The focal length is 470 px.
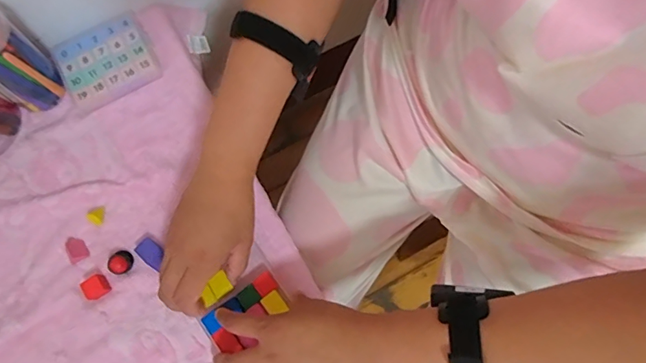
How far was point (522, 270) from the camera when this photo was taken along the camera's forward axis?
1.489ft

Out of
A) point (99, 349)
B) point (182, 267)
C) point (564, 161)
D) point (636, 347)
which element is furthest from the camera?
point (99, 349)

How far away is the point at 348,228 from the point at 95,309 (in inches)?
11.50

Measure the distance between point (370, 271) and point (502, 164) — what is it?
238 mm

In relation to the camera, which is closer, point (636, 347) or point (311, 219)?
point (636, 347)

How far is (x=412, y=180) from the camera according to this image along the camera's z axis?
0.506 m

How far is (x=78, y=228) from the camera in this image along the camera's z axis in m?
0.535

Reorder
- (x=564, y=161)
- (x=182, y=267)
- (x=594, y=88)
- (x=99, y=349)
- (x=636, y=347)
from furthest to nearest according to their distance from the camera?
(x=99, y=349) > (x=182, y=267) > (x=564, y=161) > (x=636, y=347) > (x=594, y=88)

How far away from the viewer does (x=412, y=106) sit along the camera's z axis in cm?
49.2

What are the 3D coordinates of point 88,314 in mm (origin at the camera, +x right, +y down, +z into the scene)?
(-256, 146, 506)

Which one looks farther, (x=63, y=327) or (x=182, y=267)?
(x=63, y=327)

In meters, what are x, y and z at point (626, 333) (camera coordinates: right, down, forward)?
(0.185, 0.093, 0.290)

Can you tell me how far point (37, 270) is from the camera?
1.715ft

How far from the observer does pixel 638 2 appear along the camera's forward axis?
21.9 cm

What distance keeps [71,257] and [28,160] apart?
13.9cm

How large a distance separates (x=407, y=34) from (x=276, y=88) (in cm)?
14.9

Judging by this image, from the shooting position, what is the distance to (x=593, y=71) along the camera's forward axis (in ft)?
0.818

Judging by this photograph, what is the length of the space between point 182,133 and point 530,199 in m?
0.385

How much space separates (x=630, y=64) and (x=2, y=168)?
630 millimetres

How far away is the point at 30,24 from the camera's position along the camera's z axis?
0.552 meters

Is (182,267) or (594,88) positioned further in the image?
(182,267)

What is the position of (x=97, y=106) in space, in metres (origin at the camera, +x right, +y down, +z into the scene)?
(-0.278, -0.092, 0.572)

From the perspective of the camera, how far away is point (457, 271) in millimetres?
530
